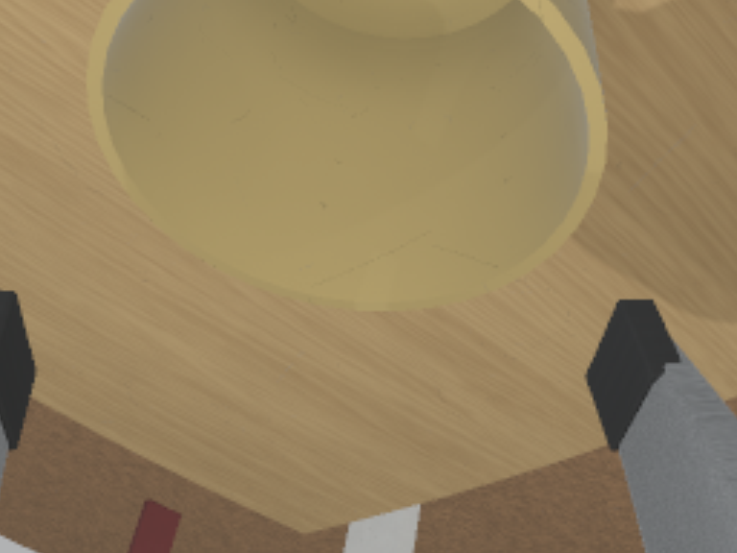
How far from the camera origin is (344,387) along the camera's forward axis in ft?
1.277

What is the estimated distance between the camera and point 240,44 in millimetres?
190

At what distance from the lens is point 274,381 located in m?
0.395

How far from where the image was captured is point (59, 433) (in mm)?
2650

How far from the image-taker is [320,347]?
0.364 metres

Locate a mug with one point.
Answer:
(369, 44)

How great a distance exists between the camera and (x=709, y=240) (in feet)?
0.903

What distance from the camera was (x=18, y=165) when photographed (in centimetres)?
29.6

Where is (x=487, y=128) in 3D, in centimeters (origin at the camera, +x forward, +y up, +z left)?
(18.3, 3.4, -2.8)

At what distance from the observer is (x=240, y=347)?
0.375 metres
